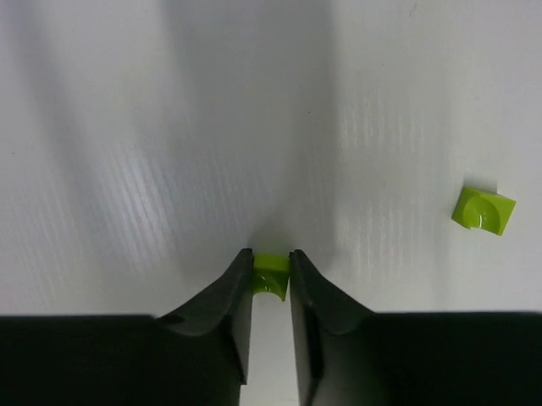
Between the point at (44,69) and the point at (74,277), which is further from where the shot was taken? Answer in a sentence.

My answer is the point at (74,277).

What distance is there between the point at (267,257) and the point at (410,145)? Report lengths in m. Answer in a sentence.

My estimate is 0.077 meters.

Looking at this photo, is the point at (267,257) or the point at (163,47) farther from where the picture was taken? Answer in a sentence.

The point at (267,257) is the farther one.

In this picture, how far from the camera is the point at (410,145)? Report lengths in m. Answer in a sentence.

I'd say 0.136 meters.

Could you estimate how far the point at (220,178) is from the camera? Report lengths in m. Tell me briefly.

0.139 meters or so.

Checking: how far is the point at (181,87) from my camera right now? Report lengths in m. Tell me briefly.

Somewhere near 0.128 meters.

Not the pixel distance, the real one: how far is the point at (220,178) from the point at (181,87)? Report lengths in m. Tell me briefly.

Roughly 0.038 meters in a straight line.

